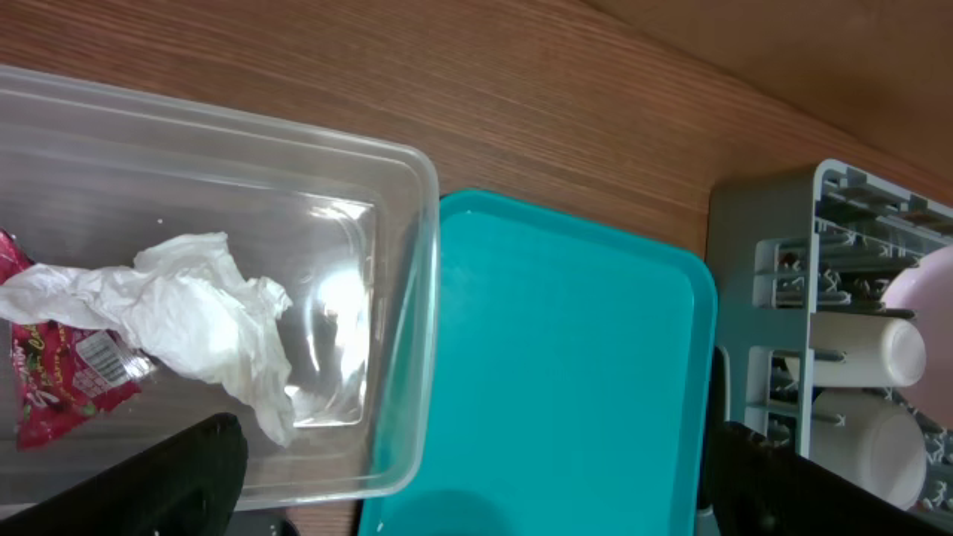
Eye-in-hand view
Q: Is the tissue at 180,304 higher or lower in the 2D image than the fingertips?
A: Higher.
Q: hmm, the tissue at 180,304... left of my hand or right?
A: Left.
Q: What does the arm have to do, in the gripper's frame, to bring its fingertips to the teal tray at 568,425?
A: Right by 76 mm, down by 225 mm, forward by 238 mm.
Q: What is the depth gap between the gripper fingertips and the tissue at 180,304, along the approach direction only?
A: Approx. 152 mm.
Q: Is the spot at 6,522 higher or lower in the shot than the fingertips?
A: Lower.
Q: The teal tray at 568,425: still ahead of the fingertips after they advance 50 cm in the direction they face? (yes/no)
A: No.
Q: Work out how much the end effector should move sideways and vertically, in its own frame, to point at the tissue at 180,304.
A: Left by 159 mm, down by 58 mm.
